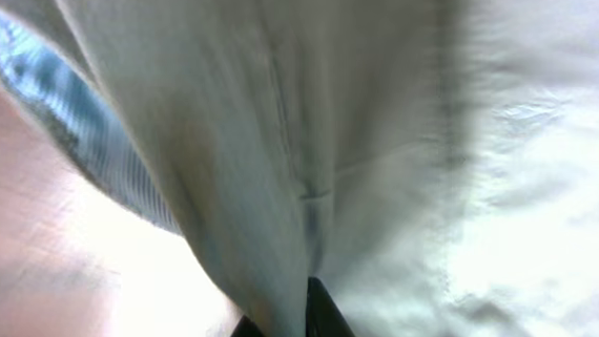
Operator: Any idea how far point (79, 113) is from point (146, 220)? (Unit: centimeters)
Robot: Best guess: 4.5 cm.
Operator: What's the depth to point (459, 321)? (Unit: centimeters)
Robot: Roughly 15.9 cm from the viewpoint.
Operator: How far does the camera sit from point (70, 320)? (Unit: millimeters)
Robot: About 132 mm.
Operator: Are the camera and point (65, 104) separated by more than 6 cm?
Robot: yes
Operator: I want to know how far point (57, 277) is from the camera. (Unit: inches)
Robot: 5.0 in or so.
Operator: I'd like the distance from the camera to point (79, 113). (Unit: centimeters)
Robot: Looks like 11.5 cm.
